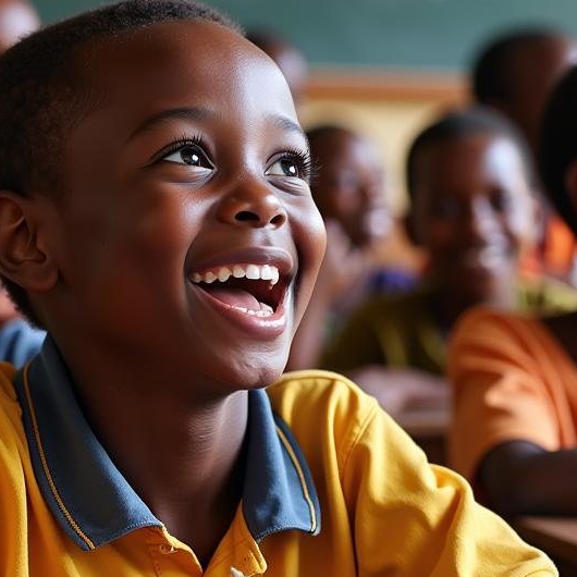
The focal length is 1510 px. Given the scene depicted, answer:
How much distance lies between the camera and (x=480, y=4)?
601cm

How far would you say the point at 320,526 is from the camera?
1.23m

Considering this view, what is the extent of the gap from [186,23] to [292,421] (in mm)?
349

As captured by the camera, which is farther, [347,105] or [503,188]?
[347,105]

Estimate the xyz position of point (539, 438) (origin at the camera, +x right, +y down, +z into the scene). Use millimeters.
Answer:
(354, 211, 2136)

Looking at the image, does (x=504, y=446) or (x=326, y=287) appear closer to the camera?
(x=504, y=446)

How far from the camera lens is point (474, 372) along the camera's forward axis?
2256 mm

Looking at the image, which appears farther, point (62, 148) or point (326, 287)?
point (326, 287)

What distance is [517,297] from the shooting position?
359 cm

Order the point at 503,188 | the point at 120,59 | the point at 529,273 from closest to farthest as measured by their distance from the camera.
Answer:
the point at 120,59
the point at 503,188
the point at 529,273

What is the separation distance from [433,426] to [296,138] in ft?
4.49

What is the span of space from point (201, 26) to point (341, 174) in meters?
3.18

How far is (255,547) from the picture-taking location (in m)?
1.19

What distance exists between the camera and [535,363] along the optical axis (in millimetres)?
2280

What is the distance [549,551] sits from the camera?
6.14 feet

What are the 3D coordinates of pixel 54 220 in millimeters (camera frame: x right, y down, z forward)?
(-192, -56, 1231)

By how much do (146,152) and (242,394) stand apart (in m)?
0.23

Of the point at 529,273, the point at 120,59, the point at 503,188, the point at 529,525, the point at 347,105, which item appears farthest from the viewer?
the point at 347,105

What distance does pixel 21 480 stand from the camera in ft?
3.74

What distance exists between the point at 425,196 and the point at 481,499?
1.64m

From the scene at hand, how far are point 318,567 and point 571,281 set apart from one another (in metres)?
3.22

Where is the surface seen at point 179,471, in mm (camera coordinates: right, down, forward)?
(-91, 152, 1245)

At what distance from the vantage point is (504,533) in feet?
3.94
